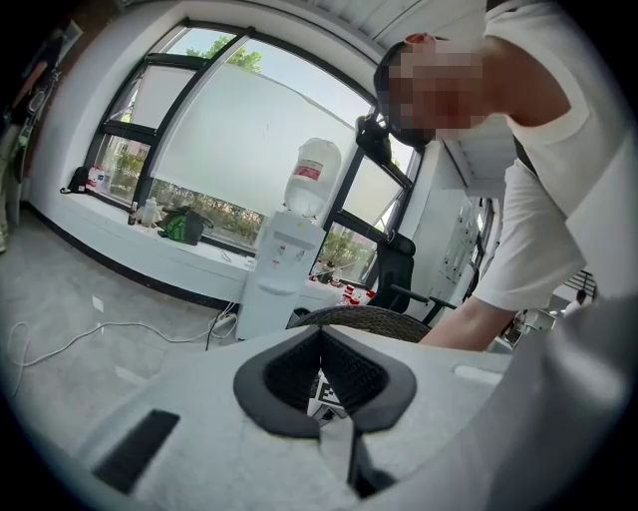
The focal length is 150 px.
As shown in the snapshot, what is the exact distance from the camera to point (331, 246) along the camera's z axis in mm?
1647

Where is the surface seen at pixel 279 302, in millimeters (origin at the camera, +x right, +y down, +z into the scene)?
(-237, 306, 860)

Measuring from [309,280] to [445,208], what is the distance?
1.630 m

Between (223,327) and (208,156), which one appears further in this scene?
(208,156)

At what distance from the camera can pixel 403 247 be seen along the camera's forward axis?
129.5 centimetres

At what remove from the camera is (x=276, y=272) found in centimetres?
81.7

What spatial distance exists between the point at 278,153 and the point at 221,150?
49.9 cm

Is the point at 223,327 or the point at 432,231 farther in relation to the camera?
the point at 432,231

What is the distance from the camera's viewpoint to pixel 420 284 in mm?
1372

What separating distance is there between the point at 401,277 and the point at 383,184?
1.208 meters

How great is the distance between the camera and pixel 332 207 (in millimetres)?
1408

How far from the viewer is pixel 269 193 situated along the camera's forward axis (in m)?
1.267

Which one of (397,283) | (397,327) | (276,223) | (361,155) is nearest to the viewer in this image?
(397,327)

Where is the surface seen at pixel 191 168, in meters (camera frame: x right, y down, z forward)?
(-1.075, -0.708, 0.949)

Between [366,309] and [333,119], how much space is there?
174.7cm

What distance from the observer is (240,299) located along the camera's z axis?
1046mm

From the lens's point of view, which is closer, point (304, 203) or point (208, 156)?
point (304, 203)

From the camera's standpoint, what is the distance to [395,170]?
1.626m

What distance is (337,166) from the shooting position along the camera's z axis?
2.793ft

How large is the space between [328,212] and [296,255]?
753 millimetres

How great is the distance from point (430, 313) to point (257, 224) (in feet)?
5.637

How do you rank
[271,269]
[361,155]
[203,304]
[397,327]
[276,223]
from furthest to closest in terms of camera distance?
[361,155] → [203,304] → [271,269] → [276,223] → [397,327]

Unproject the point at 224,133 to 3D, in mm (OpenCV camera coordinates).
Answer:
(-809, -1019, 965)
